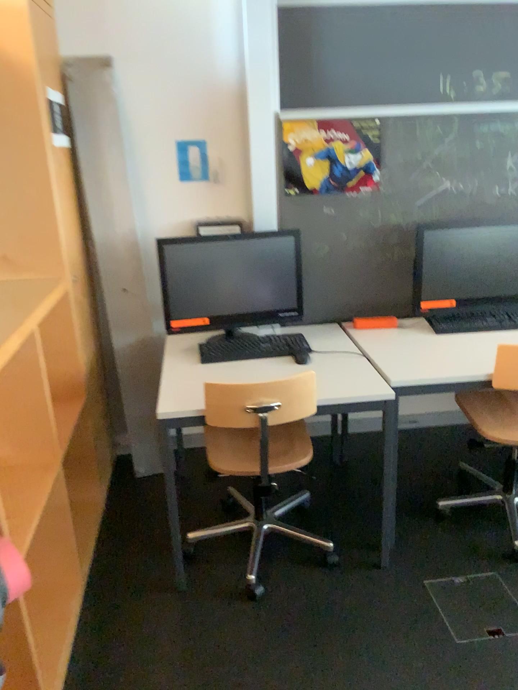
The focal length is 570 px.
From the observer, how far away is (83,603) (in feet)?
6.74

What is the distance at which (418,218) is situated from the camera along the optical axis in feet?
8.58

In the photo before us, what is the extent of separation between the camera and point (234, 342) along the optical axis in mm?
2469

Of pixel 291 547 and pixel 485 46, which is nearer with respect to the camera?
pixel 291 547

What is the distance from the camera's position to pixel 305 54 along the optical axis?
244 centimetres

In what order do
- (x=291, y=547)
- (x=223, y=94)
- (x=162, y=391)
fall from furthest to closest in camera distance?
(x=223, y=94) > (x=291, y=547) > (x=162, y=391)

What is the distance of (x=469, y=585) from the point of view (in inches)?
81.9

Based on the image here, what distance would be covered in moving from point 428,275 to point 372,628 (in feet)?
4.63

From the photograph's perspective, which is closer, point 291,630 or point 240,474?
point 291,630

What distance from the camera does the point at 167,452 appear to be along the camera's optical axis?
7.50ft

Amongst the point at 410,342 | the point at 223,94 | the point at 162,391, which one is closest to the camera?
the point at 162,391

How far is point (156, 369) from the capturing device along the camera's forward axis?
106 inches

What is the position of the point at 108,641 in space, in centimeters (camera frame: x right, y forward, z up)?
(-50, 190, -101)

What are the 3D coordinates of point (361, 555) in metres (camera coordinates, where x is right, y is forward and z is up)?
(0.40, 2.23, -0.85)

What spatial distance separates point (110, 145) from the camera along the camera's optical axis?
2523 millimetres

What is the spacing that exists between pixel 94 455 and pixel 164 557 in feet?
1.82

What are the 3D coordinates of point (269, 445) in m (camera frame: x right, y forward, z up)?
(0.04, 2.08, -0.39)

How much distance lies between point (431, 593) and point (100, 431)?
1.56 m

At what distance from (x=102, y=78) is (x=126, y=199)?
0.52 meters

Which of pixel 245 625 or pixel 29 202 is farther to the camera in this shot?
pixel 29 202

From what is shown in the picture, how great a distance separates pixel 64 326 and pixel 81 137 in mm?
842

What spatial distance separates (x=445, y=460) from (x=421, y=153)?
1.48 m

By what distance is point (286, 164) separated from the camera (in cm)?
249
